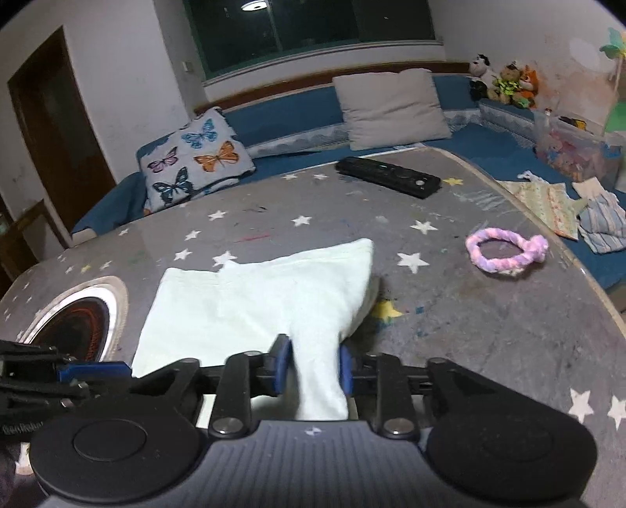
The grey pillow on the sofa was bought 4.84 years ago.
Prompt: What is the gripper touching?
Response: It appears to be touching the white cloth, which lies between its fingers.

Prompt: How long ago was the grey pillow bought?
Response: The grey pillow was bought 4.84 years ago.

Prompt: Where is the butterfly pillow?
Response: It is on the blue sofa, at its left end.

Prompt: In terms of distance to the camera, which is greater: the spot at pixel (x=319, y=477) or the spot at pixel (x=98, y=254)?
Response: My answer is the spot at pixel (x=98, y=254).

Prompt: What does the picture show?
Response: A gripper works over a grey star-patterned table with a white cloth, a black remote and a pink and purple ring on it, in front of a blue sofa with pillows and plush toys.

